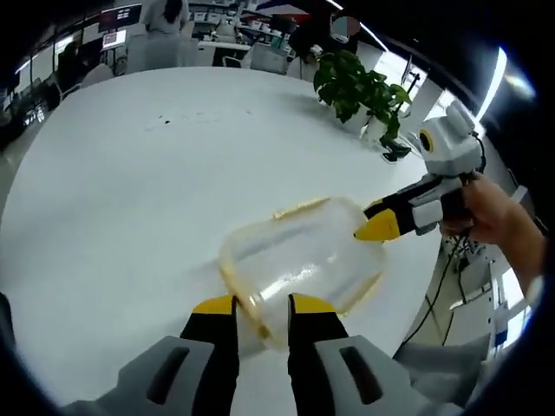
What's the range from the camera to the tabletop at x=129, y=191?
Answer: 20.1 cm
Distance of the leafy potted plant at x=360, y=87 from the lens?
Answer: 43.7 cm
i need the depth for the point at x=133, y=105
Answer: 32.6 cm
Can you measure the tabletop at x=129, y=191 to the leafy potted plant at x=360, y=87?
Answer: 64.3 cm
